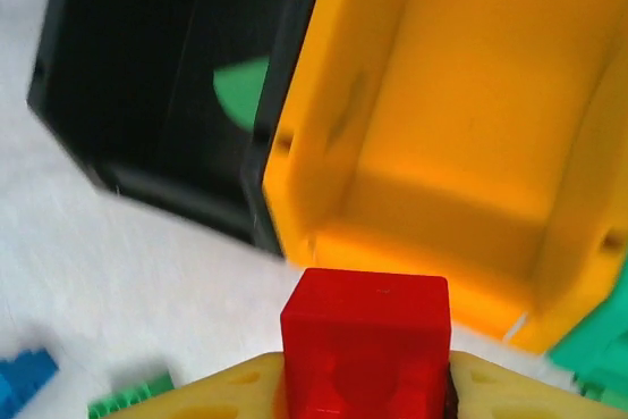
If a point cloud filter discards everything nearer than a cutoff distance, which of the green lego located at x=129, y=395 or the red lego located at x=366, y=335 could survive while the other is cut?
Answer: The green lego.
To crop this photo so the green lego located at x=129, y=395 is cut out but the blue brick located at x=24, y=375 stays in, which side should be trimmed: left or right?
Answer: Right.
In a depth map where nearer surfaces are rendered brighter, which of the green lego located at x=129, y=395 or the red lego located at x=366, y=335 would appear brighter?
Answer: The red lego.
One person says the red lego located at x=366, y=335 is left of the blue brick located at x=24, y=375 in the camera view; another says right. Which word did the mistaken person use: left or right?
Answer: Left.
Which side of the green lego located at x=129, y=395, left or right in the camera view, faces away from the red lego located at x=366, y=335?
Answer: Left.
